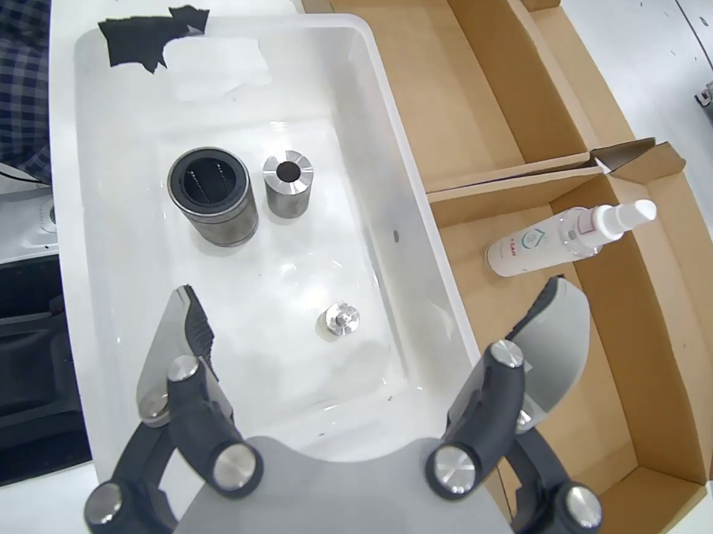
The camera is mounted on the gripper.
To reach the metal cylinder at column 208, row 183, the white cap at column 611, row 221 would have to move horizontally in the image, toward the left.
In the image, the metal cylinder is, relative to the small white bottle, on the left.
